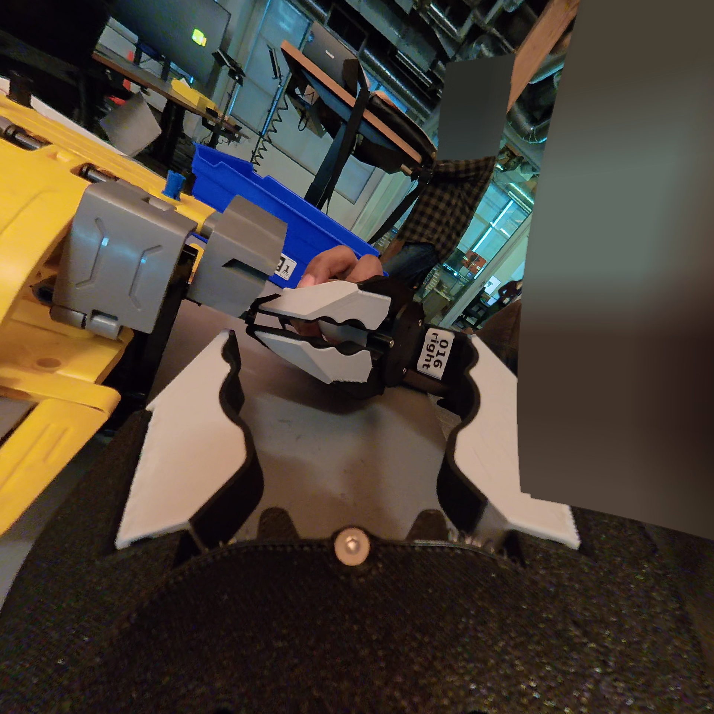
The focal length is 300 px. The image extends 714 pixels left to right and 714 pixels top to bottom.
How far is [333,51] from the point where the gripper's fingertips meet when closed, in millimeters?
1669

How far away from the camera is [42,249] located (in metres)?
0.072

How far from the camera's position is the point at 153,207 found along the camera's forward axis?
8.8cm

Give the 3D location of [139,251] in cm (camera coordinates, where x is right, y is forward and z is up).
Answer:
(-6.1, 8.3, 2.9)

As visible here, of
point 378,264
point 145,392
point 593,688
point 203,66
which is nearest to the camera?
point 593,688

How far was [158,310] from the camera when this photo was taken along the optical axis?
9.2cm

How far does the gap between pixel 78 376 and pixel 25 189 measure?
50 mm

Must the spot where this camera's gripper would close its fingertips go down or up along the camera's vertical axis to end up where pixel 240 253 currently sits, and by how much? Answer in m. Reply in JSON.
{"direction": "up", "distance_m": 0.021}

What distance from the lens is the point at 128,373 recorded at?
4.82 inches

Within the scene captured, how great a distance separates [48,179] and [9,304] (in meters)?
0.036

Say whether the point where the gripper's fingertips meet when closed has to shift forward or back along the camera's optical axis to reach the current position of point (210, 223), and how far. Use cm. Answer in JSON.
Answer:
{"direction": "back", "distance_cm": 4.9}

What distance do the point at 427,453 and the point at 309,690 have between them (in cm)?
29.1

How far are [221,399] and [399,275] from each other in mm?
2148

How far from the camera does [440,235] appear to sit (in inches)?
77.27

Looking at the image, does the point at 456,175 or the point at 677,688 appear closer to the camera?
the point at 677,688

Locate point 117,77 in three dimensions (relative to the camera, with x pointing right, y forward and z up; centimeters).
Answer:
(-169.9, 212.4, 197.9)

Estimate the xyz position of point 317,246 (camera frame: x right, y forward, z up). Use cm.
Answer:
(-5.3, 39.9, 14.7)

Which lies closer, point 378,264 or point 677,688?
point 677,688

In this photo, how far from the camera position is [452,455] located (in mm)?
73

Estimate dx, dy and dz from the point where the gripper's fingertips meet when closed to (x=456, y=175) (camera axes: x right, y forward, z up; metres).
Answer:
(0.608, 1.685, 1.098)

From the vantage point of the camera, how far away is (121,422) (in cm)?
14.0

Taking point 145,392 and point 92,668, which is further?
point 145,392

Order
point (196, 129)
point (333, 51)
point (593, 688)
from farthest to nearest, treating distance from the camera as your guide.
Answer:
1. point (196, 129)
2. point (333, 51)
3. point (593, 688)

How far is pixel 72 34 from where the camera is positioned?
1334mm

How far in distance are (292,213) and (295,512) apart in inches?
13.42

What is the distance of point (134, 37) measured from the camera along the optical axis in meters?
4.287
